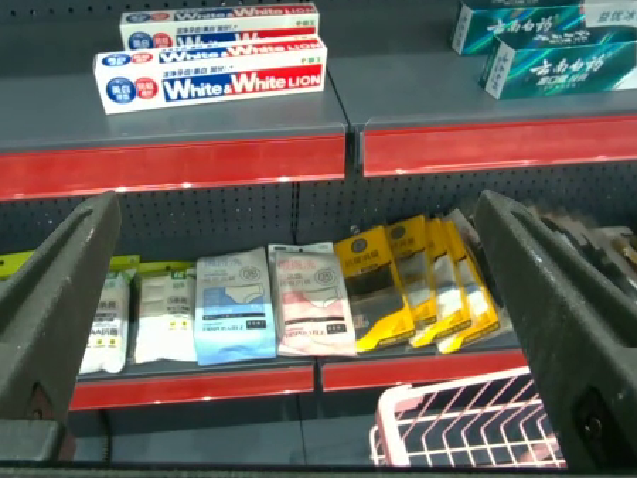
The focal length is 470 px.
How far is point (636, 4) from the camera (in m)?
0.495
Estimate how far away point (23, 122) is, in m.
0.414
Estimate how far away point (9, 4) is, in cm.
58.9
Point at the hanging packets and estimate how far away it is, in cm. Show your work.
Location: (231, 306)
Edge pixels: (195, 310), (270, 302)
Size in the image = sqrt((270 - 195)**2 + (310 - 302)**2) = 75 px
Real size ~ 11.6 cm
Depth = focal length * real size / size in the image = 470 * 11.6 / 75 = 72.7 cm
